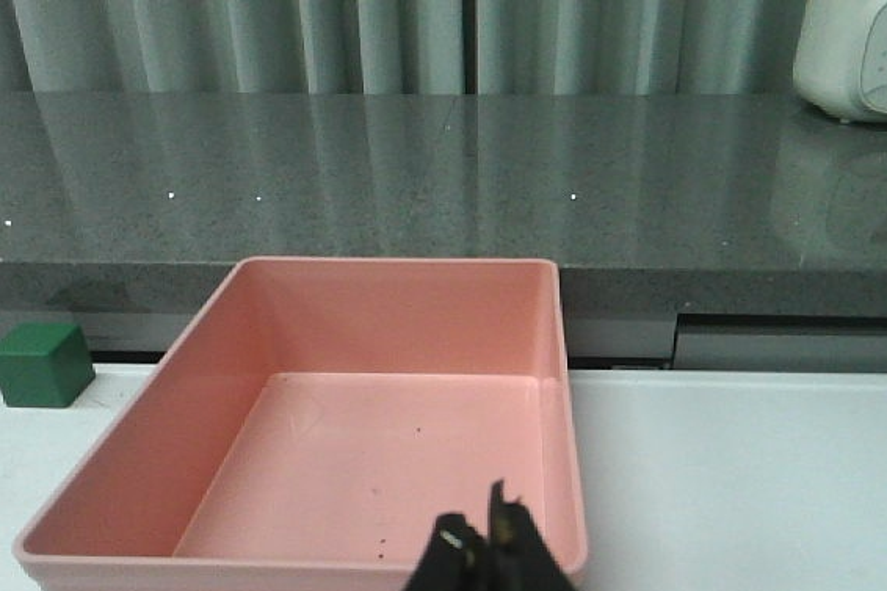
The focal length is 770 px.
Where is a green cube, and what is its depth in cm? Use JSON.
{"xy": [41, 364], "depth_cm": 57.7}
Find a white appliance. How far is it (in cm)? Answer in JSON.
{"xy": [873, 58], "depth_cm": 88.3}
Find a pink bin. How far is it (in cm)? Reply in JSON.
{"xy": [232, 540], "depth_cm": 46.7}
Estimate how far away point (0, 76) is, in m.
1.144
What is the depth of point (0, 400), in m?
0.608
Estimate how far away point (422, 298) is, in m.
0.591
